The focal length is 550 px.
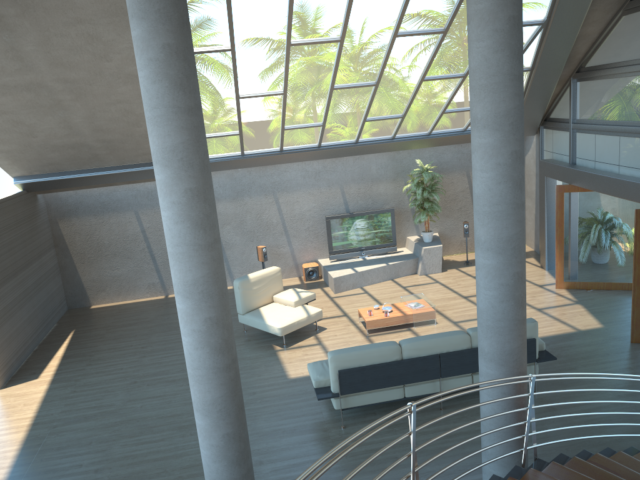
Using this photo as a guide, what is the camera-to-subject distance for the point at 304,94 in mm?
9073

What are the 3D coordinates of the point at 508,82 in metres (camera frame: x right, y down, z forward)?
(1.32, -1.11, 3.90)

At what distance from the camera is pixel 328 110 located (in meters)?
9.65

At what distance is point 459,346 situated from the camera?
22.0 ft

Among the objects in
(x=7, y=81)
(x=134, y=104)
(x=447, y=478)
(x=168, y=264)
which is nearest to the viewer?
(x=447, y=478)

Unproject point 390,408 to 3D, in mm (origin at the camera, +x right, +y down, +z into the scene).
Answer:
(882, 2113, 6953)

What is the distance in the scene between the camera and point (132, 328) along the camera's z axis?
10.6 metres

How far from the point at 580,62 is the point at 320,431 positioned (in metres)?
7.59

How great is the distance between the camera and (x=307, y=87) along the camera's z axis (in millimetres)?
8870

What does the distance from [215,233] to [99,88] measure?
530cm

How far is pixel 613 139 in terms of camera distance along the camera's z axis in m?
8.89

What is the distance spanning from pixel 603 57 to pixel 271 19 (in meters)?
5.54

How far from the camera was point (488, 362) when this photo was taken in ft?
14.6

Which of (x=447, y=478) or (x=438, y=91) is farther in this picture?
(x=438, y=91)

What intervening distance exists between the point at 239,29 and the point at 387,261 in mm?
6372

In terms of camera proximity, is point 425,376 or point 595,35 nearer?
point 425,376

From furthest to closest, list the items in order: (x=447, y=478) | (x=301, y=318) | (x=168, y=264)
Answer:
(x=168, y=264)
(x=301, y=318)
(x=447, y=478)

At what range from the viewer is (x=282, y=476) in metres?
5.86

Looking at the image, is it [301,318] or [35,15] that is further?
[301,318]

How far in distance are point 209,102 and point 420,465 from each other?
708 centimetres

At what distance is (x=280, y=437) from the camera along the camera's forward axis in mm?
6573

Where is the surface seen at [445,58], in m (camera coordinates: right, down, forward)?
(1.97, -2.85, 8.71)

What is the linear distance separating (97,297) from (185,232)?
31.0 feet
